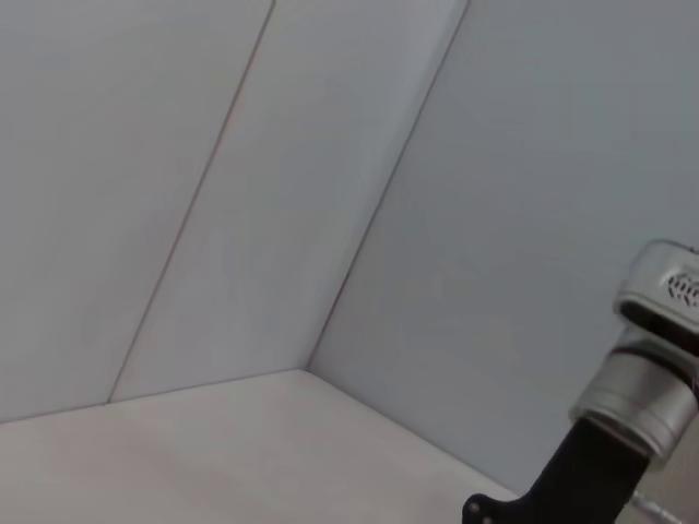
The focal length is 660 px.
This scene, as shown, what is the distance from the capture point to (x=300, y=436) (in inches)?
27.62

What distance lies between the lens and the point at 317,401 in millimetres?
828

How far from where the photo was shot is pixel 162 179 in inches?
19.99

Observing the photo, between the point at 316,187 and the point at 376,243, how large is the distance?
19.5cm

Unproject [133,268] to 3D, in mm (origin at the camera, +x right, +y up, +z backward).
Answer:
(-164, -2, -524)

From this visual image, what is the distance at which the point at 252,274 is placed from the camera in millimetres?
691

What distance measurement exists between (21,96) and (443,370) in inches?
24.28

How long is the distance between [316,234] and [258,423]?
0.746 feet

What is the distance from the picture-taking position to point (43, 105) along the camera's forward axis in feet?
1.284

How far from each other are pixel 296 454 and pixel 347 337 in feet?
0.917

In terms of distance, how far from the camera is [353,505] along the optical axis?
0.600m

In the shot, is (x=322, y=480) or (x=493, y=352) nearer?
(x=322, y=480)

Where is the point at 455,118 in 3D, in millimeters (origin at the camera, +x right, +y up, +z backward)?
(146, 190, -862)

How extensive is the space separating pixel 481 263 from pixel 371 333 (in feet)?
0.573

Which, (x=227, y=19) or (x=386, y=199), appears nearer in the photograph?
(x=227, y=19)

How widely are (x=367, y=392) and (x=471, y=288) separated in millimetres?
200

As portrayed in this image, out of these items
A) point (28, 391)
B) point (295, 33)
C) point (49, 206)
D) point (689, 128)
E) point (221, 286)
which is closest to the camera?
point (49, 206)

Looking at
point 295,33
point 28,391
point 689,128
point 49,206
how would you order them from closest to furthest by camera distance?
point 49,206, point 28,391, point 295,33, point 689,128

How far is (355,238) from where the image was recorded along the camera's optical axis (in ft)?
2.920

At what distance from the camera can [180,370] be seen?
654 mm

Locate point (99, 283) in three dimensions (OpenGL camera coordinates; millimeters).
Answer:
(-181, -13, -500)

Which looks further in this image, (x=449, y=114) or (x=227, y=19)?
(x=449, y=114)

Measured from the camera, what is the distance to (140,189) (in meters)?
0.492
